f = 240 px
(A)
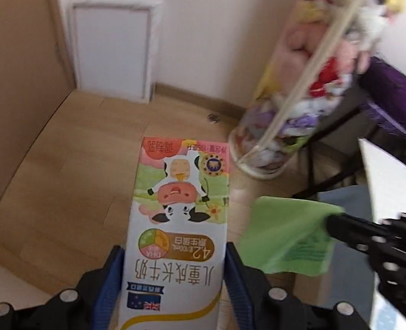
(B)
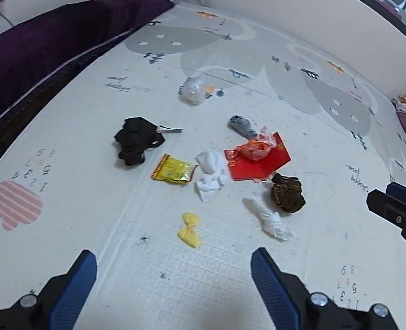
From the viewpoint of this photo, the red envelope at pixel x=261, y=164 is 57 cm away.
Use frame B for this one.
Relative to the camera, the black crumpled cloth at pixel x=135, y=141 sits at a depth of 47 cm.
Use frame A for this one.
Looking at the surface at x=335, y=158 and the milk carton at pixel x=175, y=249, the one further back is the surface at x=335, y=158.
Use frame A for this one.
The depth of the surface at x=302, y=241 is 17 cm.
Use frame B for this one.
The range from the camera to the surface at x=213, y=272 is 41 cm.
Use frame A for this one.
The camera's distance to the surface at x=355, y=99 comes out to 80 cm.
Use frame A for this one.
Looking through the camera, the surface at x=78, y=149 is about 86 cm away.
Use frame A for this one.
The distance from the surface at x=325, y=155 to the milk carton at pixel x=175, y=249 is 122 cm.
